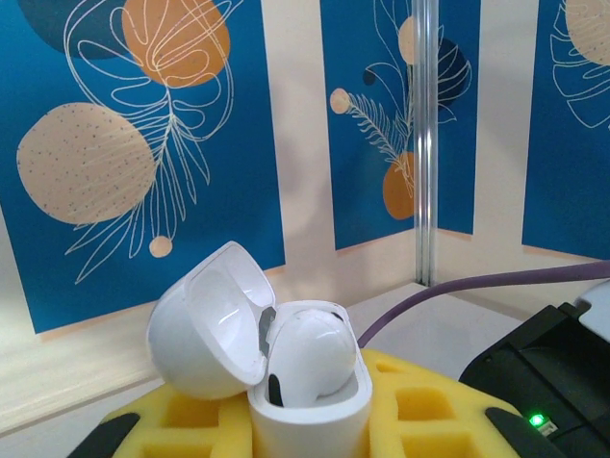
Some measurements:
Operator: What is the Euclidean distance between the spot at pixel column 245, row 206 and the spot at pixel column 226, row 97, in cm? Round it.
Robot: Roughly 19 cm.
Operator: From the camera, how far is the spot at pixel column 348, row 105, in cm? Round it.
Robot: Roughly 78 cm.
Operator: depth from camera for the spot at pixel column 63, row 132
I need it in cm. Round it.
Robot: Roughly 52 cm.
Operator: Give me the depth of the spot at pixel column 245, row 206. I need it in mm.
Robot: Roughly 689 mm.
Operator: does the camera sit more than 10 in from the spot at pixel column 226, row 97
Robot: Yes.
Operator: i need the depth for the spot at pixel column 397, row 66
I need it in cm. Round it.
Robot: Roughly 84 cm.
